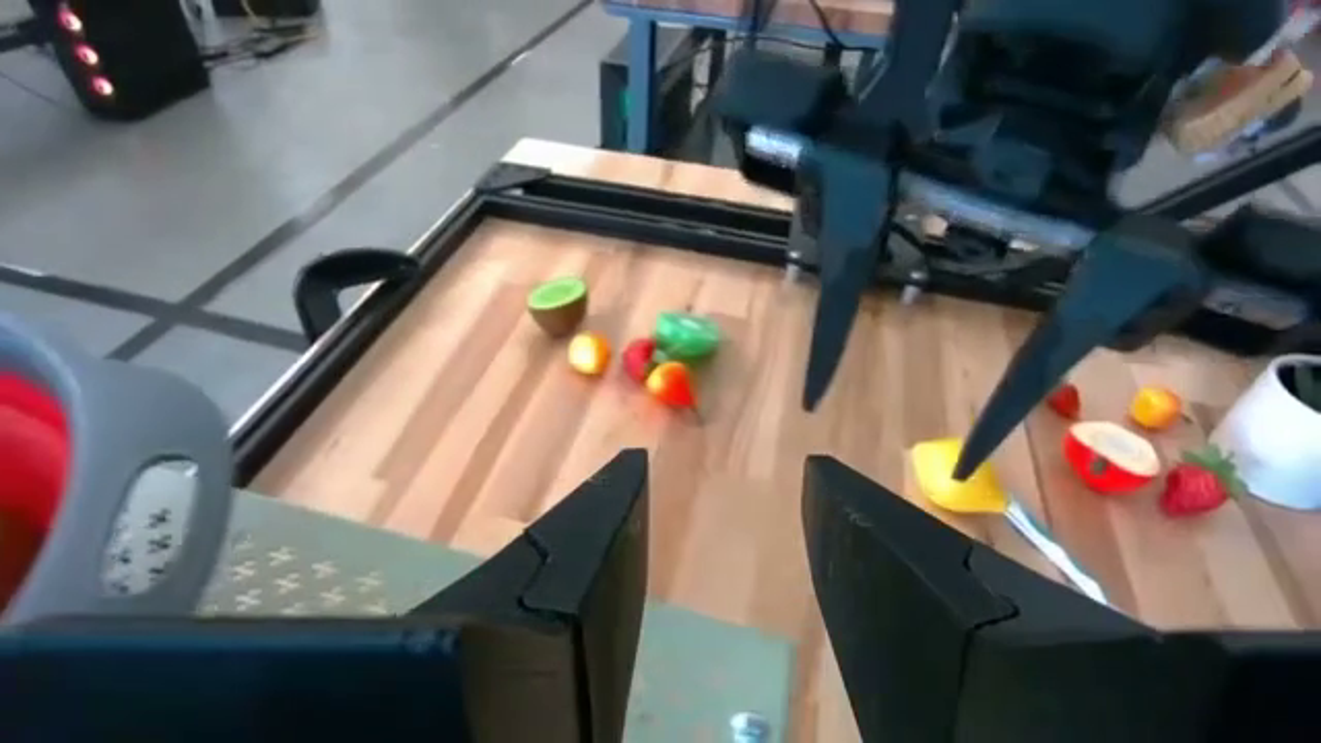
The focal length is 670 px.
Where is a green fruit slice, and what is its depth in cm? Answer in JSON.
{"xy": [558, 292], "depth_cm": 53.2}
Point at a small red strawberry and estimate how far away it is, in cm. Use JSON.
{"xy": [1204, 483], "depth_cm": 42.2}
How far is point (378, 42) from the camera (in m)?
3.68
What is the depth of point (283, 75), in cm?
331.3
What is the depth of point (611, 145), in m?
2.20
